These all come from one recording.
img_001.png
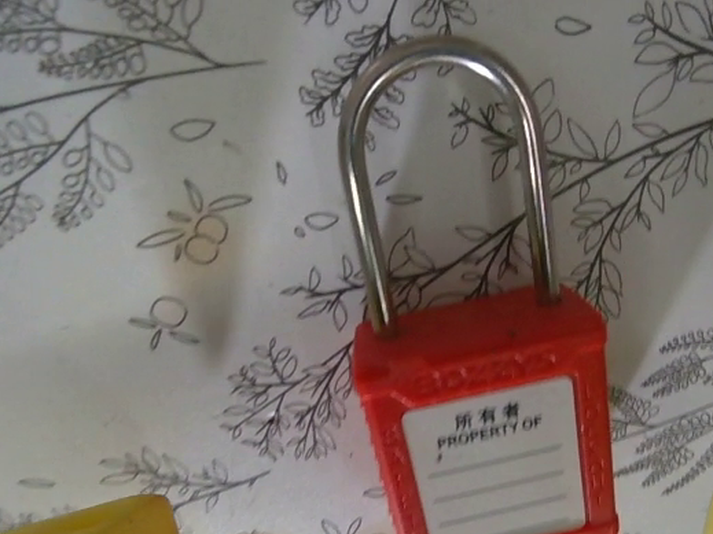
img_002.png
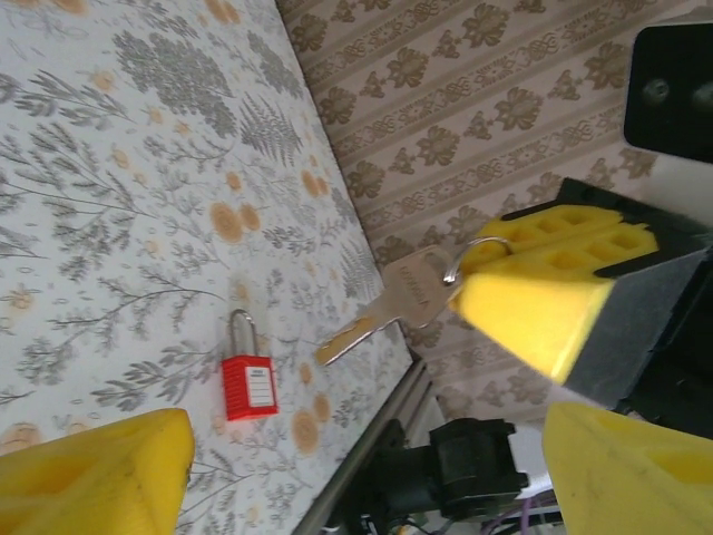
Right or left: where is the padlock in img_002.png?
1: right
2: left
2

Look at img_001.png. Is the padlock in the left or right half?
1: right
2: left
1

